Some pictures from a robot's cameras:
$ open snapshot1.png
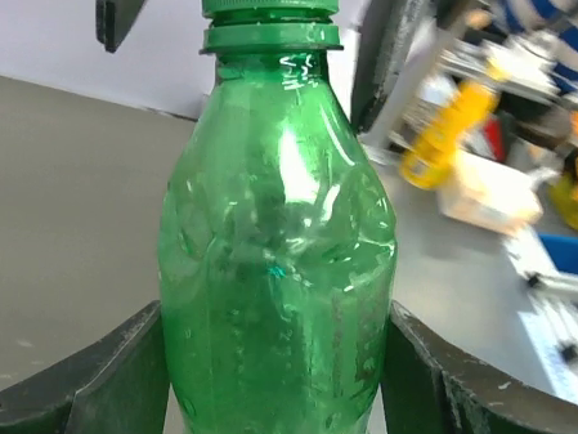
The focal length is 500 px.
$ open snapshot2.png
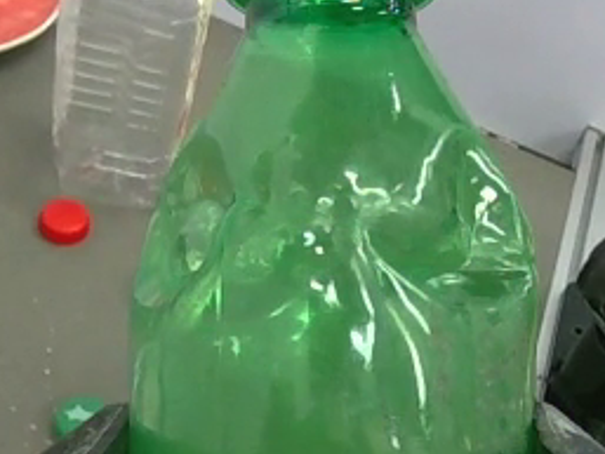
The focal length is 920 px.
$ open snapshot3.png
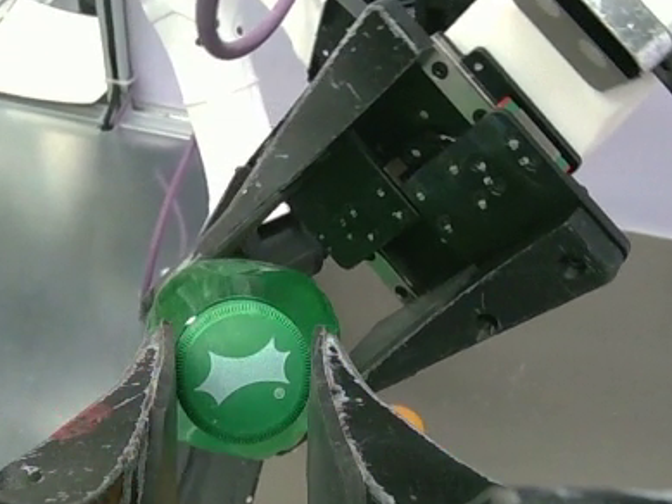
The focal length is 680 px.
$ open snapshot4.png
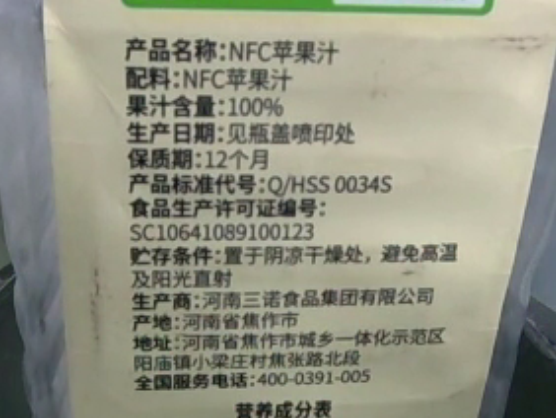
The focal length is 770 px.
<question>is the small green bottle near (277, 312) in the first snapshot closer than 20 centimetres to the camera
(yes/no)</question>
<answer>Yes.</answer>
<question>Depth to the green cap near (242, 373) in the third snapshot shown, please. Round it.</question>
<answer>About 14 centimetres.</answer>
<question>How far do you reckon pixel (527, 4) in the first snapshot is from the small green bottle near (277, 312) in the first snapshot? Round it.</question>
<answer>About 142 centimetres.</answer>
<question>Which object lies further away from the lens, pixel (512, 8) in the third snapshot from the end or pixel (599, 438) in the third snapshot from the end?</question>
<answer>Pixel (512, 8) in the third snapshot from the end.</answer>
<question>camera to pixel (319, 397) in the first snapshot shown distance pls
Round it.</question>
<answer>About 12 centimetres.</answer>
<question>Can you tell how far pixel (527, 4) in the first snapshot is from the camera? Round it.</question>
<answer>About 128 centimetres.</answer>
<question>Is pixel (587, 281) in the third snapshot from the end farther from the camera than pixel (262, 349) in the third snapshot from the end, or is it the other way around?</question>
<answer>Pixel (587, 281) in the third snapshot from the end.</answer>
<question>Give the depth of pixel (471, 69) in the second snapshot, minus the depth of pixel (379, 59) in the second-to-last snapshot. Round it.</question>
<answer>63 centimetres.</answer>
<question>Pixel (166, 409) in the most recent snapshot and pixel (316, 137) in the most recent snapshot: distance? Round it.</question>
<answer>About 4 centimetres.</answer>
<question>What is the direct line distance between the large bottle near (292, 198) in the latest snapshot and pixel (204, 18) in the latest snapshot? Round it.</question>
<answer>About 2 centimetres.</answer>
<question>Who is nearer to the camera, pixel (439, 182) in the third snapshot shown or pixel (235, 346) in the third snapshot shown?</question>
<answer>Pixel (235, 346) in the third snapshot shown.</answer>
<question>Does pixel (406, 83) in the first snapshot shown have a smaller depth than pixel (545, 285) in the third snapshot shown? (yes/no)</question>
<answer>No.</answer>
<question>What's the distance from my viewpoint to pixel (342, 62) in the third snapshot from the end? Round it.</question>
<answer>About 13 centimetres.</answer>
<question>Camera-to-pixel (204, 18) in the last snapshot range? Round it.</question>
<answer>About 7 centimetres.</answer>
